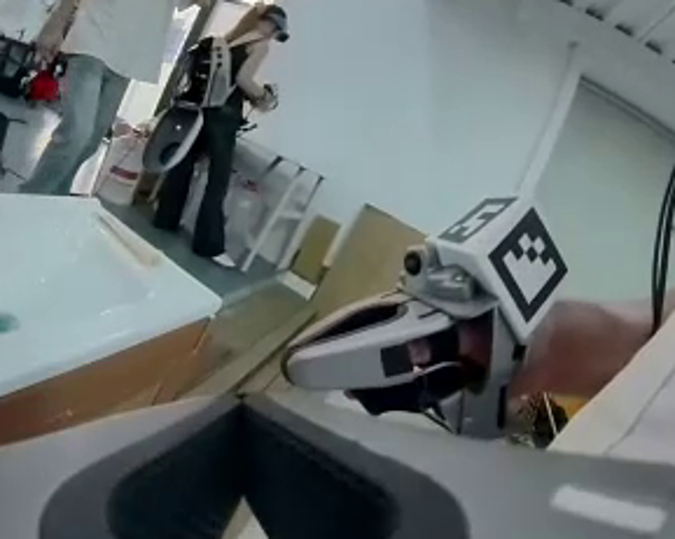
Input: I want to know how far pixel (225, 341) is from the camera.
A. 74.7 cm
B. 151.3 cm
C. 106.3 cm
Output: B
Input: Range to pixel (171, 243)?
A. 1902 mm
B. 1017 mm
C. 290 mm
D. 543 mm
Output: A
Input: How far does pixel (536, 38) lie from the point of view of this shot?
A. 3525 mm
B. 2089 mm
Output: B
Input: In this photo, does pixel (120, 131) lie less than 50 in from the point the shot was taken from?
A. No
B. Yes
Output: A
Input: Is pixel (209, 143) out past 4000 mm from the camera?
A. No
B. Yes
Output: A
